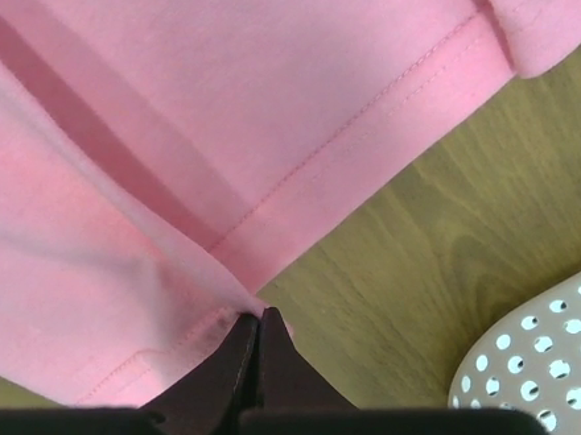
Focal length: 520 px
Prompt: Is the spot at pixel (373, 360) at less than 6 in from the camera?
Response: no

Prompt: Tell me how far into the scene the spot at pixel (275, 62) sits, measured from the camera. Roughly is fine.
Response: 6 in

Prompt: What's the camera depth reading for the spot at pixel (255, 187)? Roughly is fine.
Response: 6 in

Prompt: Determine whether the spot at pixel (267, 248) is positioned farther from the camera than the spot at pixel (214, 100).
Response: yes

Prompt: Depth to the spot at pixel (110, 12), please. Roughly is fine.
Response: 5 in

